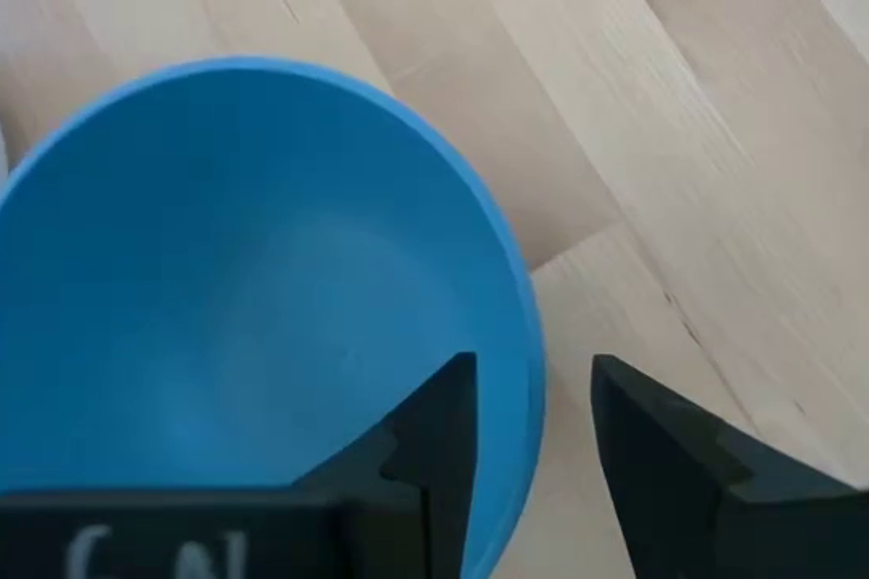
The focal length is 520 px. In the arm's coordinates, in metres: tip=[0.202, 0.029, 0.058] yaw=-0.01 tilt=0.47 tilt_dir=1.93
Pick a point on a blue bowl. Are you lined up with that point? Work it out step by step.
Blue bowl: at (251, 259)
Spot straight below the gripper: (562, 359)
Gap right in the picture: about -0.101 m
Gap up in the picture: about 0.033 m
Picture right, in the arm's axes = (cos(yaw), sin(yaw)) = (cos(-0.01), sin(-0.01)) = (1.000, -0.010)
Picture up, in the arm's axes = (-sin(yaw), cos(yaw)) = (0.010, 1.000)
Move = gap right * picture right + gap up * picture up = -0.101 * (1.000, -0.010) + 0.033 * (0.010, 1.000) = (-0.101, 0.034) m
Target = tip + move = (0.202, 0.029) + (-0.101, 0.034) = (0.101, 0.063) m
Distance to move = sqrt((-0.101)^2 + 0.034^2) = 0.107 m
Lined up (within 0.02 m)? 0.107 >= 0.02, so no
